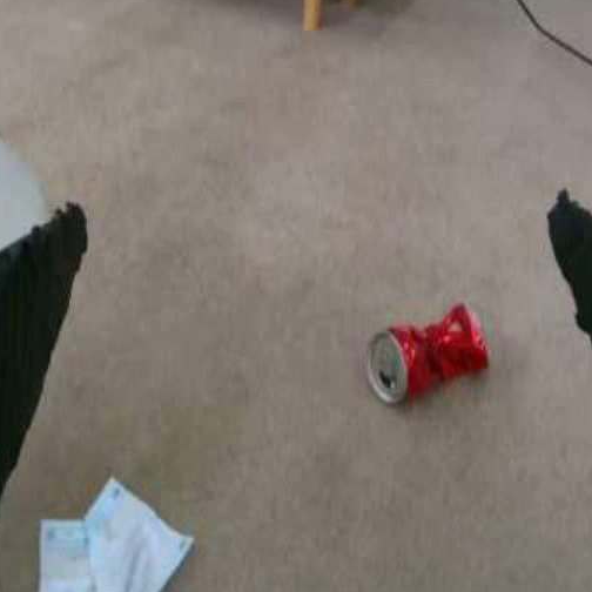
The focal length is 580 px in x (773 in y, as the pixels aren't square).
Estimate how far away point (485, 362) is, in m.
0.580
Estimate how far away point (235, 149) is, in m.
0.919
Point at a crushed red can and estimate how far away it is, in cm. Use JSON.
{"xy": [426, 352], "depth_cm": 56.9}
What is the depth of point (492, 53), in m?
1.193
